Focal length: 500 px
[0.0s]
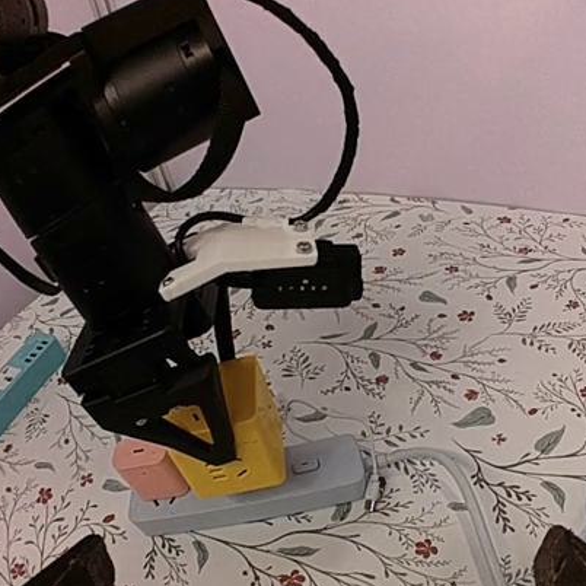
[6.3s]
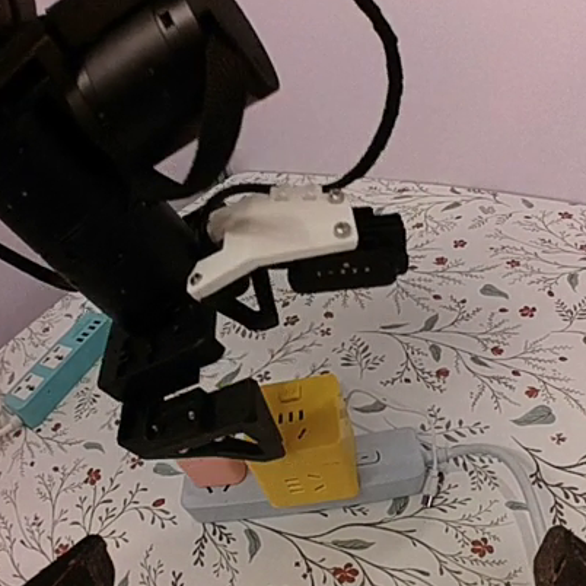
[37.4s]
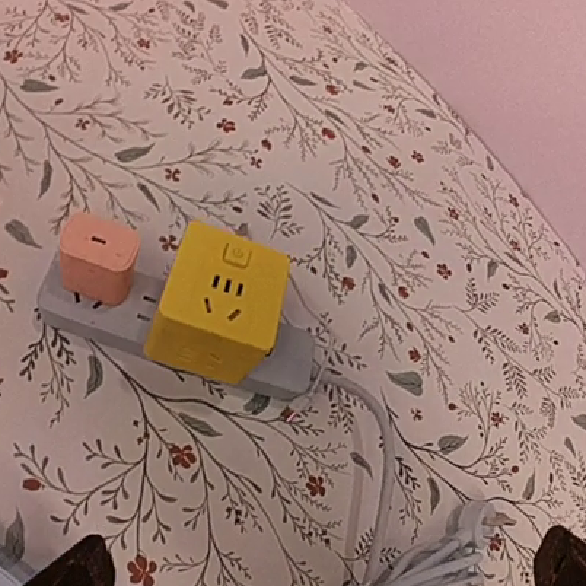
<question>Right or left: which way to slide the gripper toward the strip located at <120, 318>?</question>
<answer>Left.</answer>
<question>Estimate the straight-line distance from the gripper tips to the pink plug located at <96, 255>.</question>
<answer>19.8 cm.</answer>
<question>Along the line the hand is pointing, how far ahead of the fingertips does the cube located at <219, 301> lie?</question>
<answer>15.5 cm.</answer>
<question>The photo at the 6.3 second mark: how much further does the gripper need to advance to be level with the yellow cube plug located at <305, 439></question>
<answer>15.9 cm.</answer>
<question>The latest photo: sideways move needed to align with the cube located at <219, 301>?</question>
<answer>Left by 4.8 cm.</answer>
